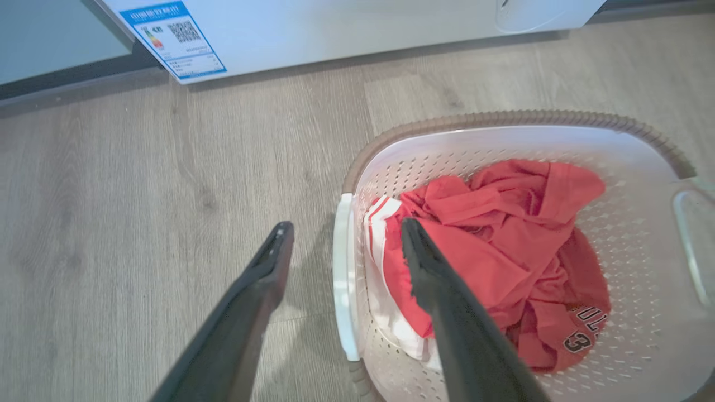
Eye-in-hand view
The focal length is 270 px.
i need the depth for point x=238, y=210
Roughly is fine. Tell me briefly.
That's 14 inches.
Given point x=472, y=50 and the white washer near x=335, y=28, return the one farther from the camera. Tell me briefly.
Point x=472, y=50, I'd say.
What's the z-distance of point x=186, y=337 from the camera? Roughly is fine. Tell me briefly.
It's about 13 inches away.
Which object lies further away from the lens, point x=174, y=65 or point x=192, y=132? Tell me briefly.
Point x=192, y=132 is the farther one.
